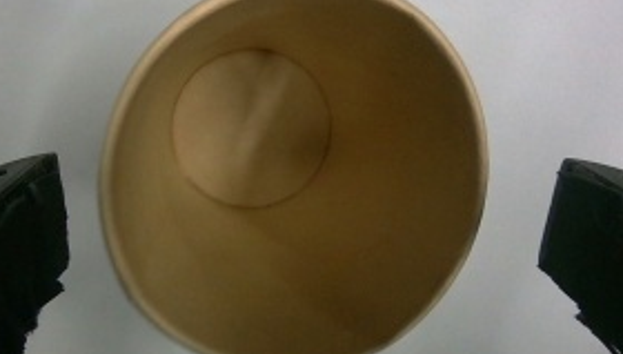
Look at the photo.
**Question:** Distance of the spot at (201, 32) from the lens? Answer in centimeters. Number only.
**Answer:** 7.9

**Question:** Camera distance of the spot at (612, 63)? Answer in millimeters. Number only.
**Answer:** 192

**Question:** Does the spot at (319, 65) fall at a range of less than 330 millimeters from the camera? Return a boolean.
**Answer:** true

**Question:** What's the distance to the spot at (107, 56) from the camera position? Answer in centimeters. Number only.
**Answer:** 14.5

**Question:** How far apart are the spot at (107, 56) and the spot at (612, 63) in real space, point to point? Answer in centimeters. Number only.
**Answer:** 18.3

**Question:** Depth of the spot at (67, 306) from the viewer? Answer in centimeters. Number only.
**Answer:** 16.0

